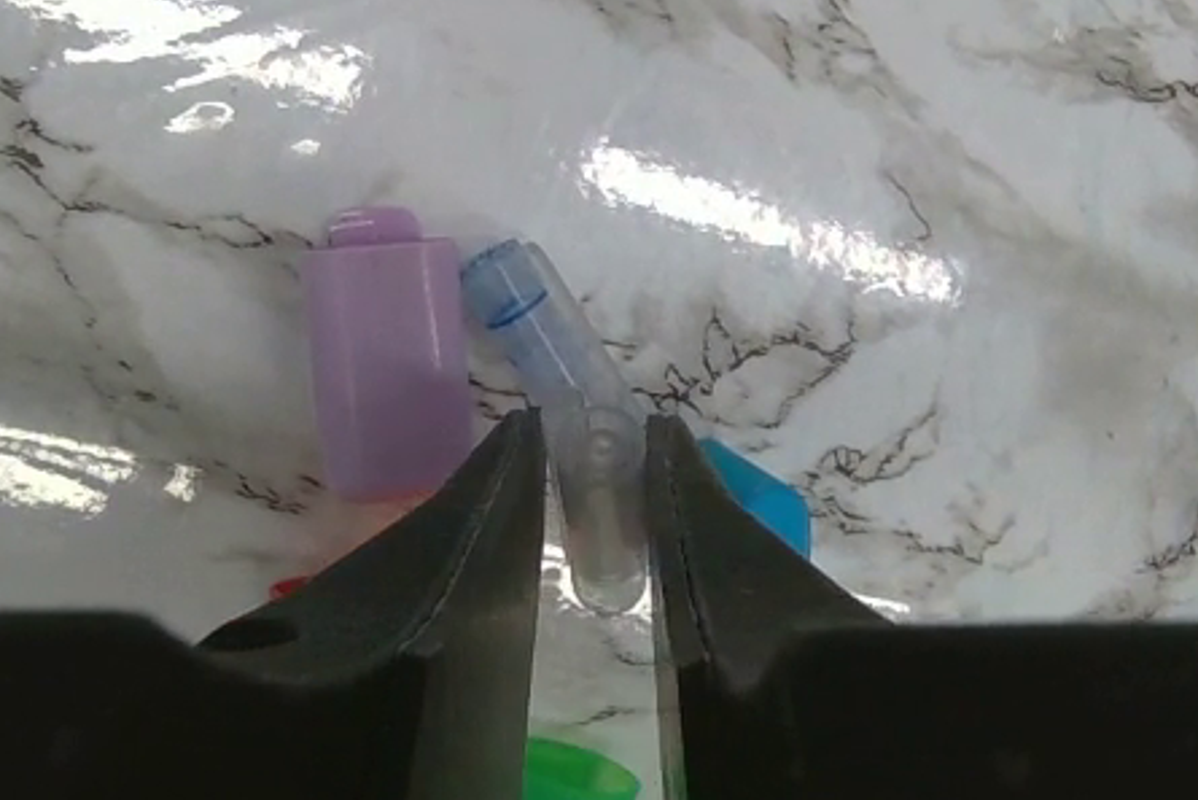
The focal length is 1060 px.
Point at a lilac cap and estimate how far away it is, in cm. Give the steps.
Pixel: (394, 397)
Edge pixels: (375, 209), (401, 494)
Apparent size = sqrt((401 - 375)**2 + (494 - 209)**2) = 286 px
True size ~ 4.5 cm
Depth = focal length * true size / apparent size = 1060 * 4.5 / 286 = 16.7 cm
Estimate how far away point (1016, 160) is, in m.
0.211
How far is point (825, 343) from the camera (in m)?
0.201
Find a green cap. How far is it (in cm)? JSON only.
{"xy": [577, 795], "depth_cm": 18.2}
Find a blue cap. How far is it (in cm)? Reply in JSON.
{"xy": [771, 491], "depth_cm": 17.0}
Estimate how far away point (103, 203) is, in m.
0.159
